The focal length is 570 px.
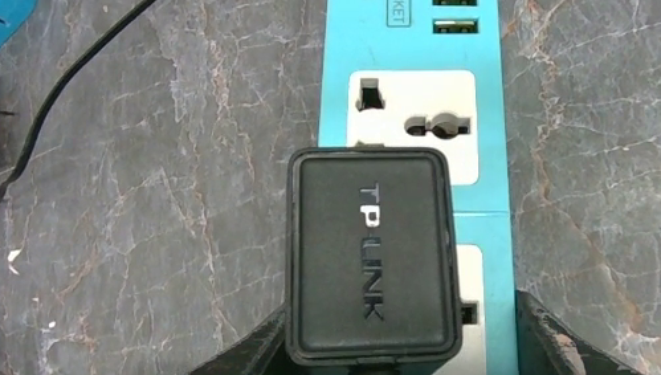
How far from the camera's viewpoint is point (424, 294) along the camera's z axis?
84 mm

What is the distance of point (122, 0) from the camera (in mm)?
292

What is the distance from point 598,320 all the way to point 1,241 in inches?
10.51

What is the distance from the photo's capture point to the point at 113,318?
0.827ft

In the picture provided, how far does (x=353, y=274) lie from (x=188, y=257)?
0.166 meters

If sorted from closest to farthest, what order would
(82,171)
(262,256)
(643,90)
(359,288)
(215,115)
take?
(359,288) < (643,90) < (262,256) < (215,115) < (82,171)

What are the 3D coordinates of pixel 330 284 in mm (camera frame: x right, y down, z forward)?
(0, 15, 87)

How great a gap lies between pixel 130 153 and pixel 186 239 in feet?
0.170

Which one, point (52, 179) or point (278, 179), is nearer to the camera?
point (278, 179)

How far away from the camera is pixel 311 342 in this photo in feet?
0.275

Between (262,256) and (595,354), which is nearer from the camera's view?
(595,354)

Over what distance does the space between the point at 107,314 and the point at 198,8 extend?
0.137 metres

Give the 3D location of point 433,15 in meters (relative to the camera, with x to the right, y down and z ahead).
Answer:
(0.029, -0.048, 0.162)

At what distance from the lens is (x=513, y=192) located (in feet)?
0.611

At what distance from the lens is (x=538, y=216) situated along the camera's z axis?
180 mm

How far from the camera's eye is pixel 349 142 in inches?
5.91

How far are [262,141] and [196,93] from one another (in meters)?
0.042

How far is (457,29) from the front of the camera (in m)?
0.162

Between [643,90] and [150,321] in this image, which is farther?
[150,321]

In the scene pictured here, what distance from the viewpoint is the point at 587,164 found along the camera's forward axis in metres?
0.177

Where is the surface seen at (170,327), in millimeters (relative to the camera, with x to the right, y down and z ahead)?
(-63, 57, 238)

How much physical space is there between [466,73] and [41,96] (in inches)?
9.00

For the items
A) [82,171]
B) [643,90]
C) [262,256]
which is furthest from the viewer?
[82,171]
